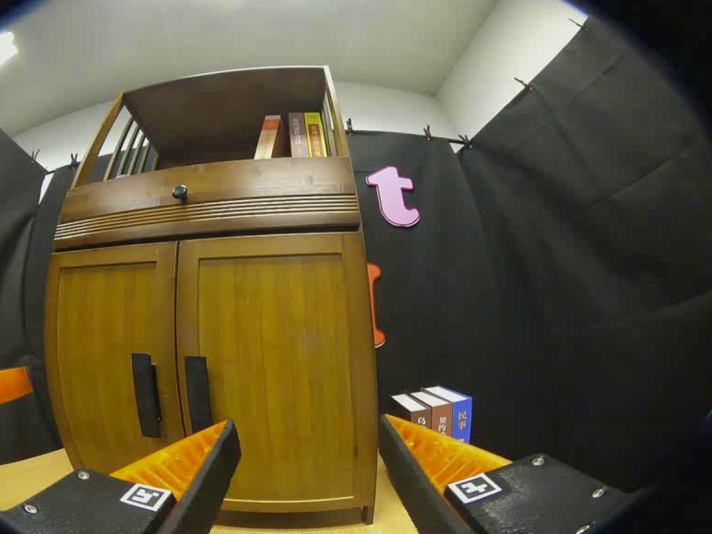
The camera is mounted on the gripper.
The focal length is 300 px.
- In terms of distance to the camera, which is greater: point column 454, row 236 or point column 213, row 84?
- Point column 454, row 236
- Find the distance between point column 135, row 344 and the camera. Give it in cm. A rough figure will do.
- Approximately 33 cm
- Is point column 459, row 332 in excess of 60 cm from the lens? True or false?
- True
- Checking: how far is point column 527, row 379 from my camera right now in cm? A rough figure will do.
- Approximately 90 cm
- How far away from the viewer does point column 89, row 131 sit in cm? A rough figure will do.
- Approximately 128 cm
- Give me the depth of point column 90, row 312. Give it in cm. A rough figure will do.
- Approximately 32 cm
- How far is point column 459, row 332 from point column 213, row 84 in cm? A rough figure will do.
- Approximately 117 cm
